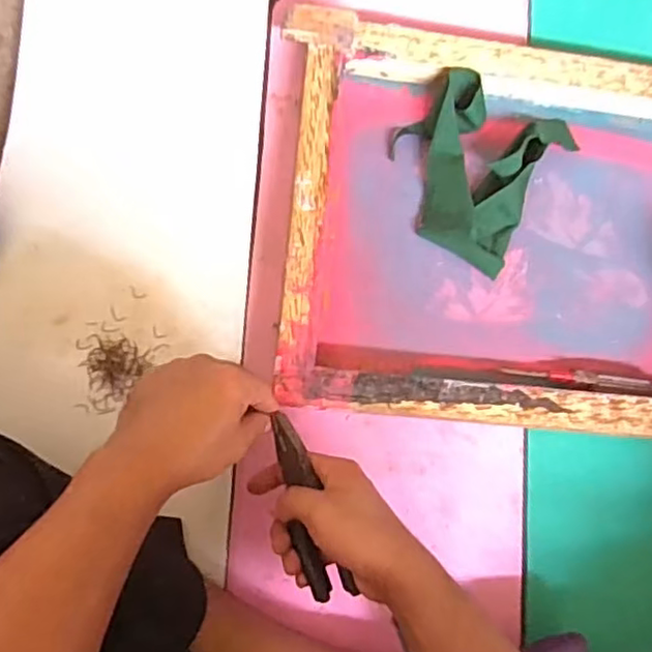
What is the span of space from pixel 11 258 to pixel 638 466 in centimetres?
60.3

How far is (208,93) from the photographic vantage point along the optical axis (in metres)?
0.665

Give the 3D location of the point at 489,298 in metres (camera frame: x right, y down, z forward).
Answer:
(0.157, -0.024, 0.648)

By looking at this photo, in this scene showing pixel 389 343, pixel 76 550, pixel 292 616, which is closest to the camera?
pixel 76 550

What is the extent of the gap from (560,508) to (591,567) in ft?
0.195

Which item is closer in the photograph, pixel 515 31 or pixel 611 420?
pixel 611 420

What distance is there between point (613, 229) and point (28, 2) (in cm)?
60.5

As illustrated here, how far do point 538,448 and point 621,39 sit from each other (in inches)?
17.22

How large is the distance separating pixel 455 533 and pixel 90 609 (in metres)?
0.345

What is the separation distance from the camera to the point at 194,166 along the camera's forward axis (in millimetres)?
646

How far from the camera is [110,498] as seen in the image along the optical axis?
1.324ft

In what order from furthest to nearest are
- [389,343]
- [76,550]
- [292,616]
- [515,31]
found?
[515,31] > [389,343] > [292,616] > [76,550]

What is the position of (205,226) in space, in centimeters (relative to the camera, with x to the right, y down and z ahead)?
(-11.3, -9.2, 63.4)

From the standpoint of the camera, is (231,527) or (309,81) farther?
(309,81)

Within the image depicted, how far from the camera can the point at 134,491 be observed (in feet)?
1.356

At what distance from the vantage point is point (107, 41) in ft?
2.160

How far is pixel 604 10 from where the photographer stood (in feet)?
2.370

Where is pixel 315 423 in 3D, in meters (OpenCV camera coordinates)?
(-0.010, 0.091, 0.606)

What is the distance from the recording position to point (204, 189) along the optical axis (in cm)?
64.3

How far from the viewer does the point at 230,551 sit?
22.57 inches

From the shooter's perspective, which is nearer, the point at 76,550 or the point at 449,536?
the point at 76,550

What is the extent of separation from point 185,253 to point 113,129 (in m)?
0.136

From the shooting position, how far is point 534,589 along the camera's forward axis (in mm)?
602
